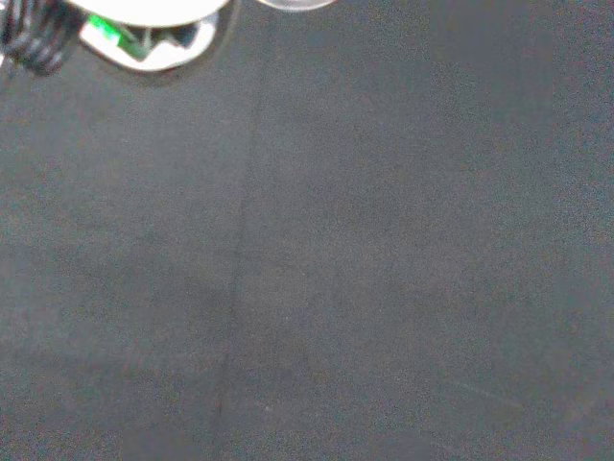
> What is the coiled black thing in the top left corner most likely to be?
A coiled cable or cord
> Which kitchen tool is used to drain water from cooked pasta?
A colander
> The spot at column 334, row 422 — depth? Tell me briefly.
About 0.286 m.
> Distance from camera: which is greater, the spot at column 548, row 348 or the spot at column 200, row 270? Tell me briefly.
My answer is the spot at column 548, row 348.
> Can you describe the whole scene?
A dark grey, cloth-like surface with a faint crease running down it fills most of the view. Along the top edge, partly cut off, are a white rounded object with a bright green patch, something black and coiled, and the curved rim of another pale object.
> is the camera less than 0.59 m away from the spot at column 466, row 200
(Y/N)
Y
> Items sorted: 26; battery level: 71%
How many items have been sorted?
26 items
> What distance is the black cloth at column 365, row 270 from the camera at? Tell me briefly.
Its depth is about 0.335 m.
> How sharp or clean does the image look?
Grainy and rather blurry
